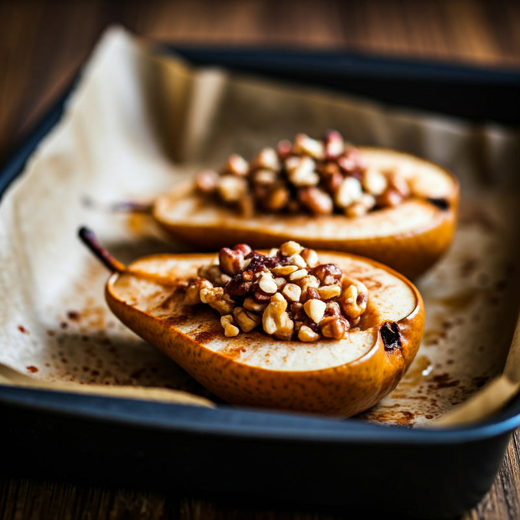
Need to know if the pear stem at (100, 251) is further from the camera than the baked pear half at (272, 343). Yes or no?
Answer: yes
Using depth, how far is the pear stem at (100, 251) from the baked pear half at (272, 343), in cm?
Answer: 8 cm
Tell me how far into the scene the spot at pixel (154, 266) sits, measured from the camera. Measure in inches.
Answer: 13 in
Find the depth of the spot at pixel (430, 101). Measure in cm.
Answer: 44 cm
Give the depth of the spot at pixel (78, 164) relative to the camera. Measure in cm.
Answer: 42 cm
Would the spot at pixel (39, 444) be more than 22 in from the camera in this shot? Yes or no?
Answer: no
